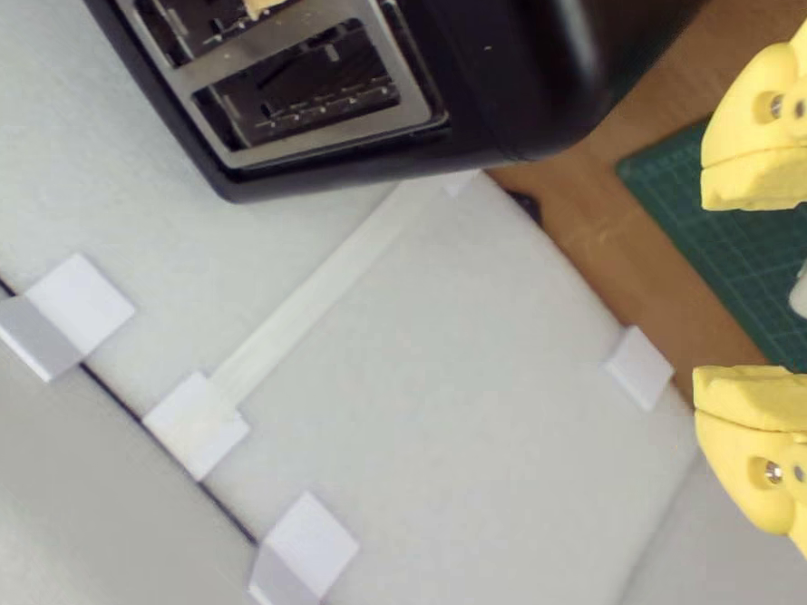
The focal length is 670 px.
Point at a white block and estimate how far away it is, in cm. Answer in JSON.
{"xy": [637, 365], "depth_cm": 77.5}
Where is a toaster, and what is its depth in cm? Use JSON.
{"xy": [500, 27], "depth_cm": 30.3}
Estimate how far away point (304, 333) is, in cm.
63.3
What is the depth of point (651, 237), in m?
0.69
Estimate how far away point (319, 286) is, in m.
0.65
